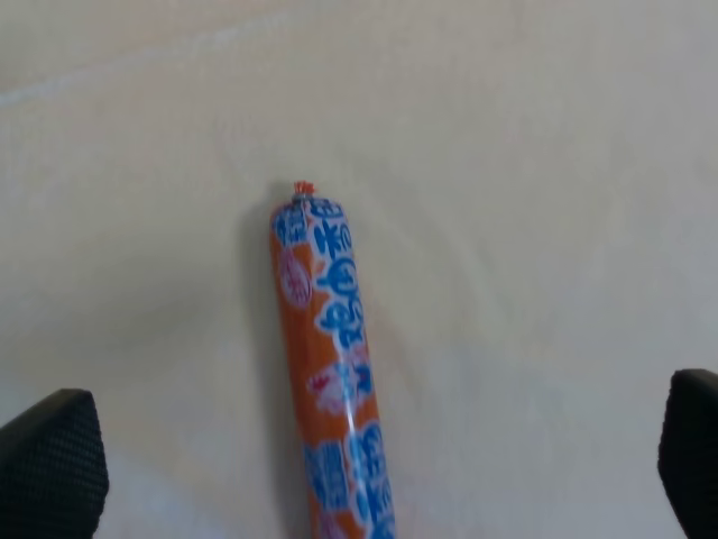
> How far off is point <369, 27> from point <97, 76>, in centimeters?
around 9.8 centimeters
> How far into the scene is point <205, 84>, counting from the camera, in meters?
around 0.245 meters
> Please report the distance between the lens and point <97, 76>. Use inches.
around 9.5 inches
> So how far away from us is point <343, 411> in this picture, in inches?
around 8.7 inches
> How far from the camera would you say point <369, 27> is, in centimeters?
around 24.9 centimeters
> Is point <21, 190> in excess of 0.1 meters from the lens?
yep
